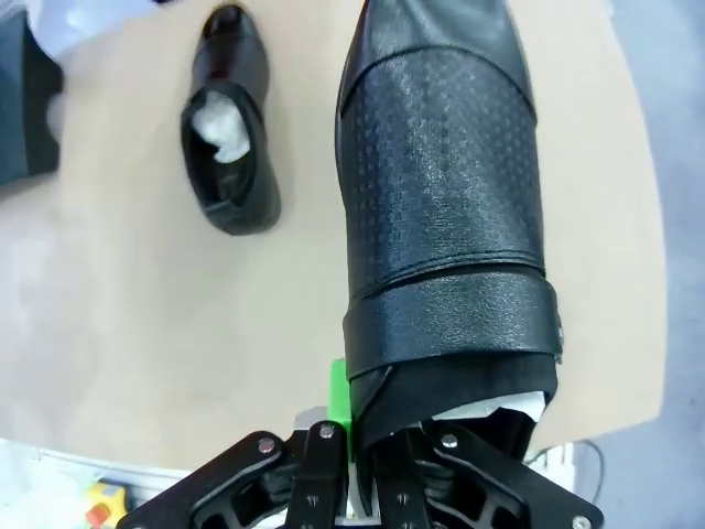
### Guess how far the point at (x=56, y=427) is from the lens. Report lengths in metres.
0.438 m.

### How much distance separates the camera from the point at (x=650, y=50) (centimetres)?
100.6 cm.

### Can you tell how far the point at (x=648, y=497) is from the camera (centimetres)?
106.2 cm.

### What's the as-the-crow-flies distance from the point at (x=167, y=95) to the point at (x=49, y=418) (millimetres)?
482 mm.

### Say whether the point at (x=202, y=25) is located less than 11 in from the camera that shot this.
No.

